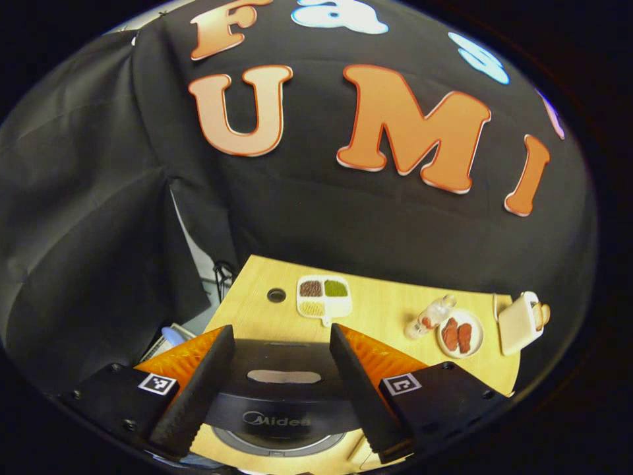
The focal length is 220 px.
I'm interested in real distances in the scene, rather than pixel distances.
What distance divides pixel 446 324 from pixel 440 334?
5.8cm

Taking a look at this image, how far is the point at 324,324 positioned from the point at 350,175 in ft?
1.404

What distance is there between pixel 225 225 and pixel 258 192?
1.211ft

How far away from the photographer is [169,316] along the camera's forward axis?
0.844 meters

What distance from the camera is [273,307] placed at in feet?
1.779

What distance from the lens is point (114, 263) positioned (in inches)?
17.64

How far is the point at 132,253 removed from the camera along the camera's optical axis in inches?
21.18

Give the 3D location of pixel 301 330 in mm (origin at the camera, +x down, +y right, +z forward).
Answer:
(269, -31, 488)

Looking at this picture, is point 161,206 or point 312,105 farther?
point 161,206

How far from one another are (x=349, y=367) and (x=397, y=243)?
1.752 ft

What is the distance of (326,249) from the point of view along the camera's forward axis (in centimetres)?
68.4

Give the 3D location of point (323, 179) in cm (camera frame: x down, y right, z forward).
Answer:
(-16.8, 2.1, 52.6)

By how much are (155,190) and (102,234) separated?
29.4cm

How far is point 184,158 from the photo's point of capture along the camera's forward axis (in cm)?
61.8

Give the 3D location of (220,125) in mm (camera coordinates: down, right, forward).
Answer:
(-377, -264, 489)

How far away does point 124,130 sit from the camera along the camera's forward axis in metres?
0.391

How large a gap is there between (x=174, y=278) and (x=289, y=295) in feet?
2.181

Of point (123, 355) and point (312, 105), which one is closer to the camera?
point (312, 105)

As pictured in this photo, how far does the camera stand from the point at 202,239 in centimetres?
88.1

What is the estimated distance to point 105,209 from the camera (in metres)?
0.391

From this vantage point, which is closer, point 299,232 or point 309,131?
point 309,131
